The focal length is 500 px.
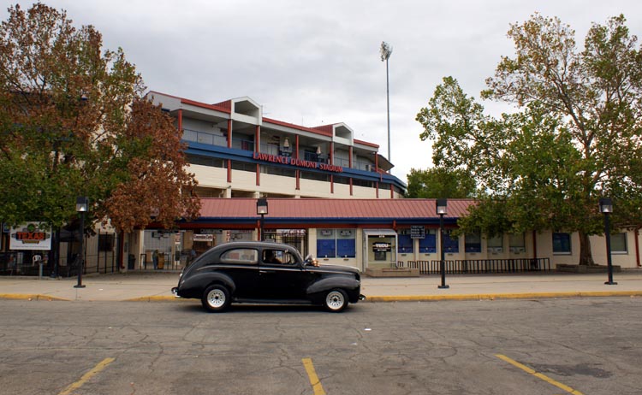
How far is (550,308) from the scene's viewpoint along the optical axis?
13406 mm

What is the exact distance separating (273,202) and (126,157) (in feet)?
27.4

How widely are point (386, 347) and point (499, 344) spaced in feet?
6.79

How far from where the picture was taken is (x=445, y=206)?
18.3 metres

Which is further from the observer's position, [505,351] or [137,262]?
[137,262]

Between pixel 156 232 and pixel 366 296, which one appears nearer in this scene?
pixel 366 296

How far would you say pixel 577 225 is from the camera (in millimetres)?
22750

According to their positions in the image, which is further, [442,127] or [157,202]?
[442,127]

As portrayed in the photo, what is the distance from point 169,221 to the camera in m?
23.3

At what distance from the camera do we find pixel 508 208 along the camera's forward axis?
23703mm

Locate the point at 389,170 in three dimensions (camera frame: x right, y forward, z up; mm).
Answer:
(9992, 72938, 3959)

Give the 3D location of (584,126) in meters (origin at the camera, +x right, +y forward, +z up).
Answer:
(13.62, 25.70, 3.70)

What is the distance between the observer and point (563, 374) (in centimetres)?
679

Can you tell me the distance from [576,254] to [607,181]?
5.50 metres

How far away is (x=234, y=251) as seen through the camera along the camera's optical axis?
12531mm

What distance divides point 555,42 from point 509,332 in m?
21.1

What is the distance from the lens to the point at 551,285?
1834 cm

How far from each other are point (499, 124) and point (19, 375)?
24363 mm

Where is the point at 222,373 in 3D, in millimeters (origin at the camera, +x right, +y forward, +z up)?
(-1341, 6797, -2407)

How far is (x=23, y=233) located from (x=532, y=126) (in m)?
23.9

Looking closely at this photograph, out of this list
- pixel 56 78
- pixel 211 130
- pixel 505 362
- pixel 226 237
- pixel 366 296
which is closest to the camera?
pixel 505 362

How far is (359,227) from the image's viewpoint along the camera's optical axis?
26.5 m

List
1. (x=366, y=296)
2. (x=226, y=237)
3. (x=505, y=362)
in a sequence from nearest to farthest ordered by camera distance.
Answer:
(x=505, y=362) < (x=366, y=296) < (x=226, y=237)
